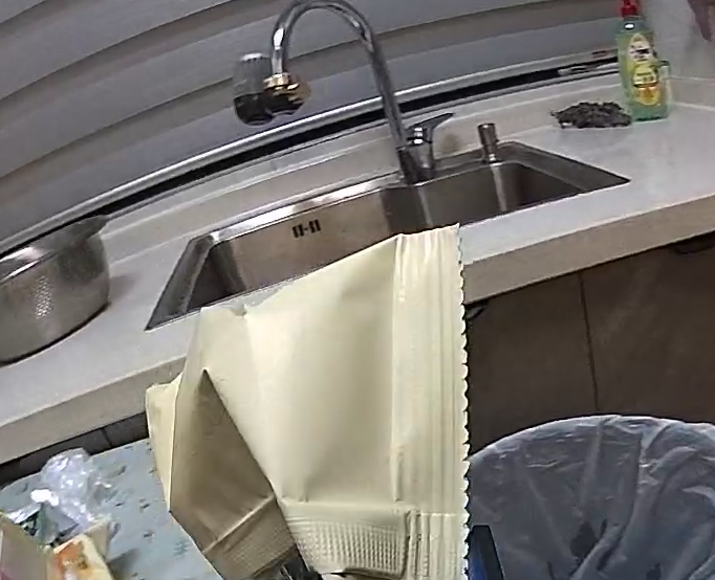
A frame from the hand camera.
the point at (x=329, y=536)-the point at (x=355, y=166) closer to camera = point at (x=329, y=536)
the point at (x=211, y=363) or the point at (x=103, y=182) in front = point at (x=211, y=363)
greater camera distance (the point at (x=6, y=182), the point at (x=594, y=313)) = point at (x=6, y=182)
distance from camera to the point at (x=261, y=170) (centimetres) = 113.7
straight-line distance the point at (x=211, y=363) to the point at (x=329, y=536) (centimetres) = 4.1
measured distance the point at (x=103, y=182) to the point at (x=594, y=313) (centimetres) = 89.9
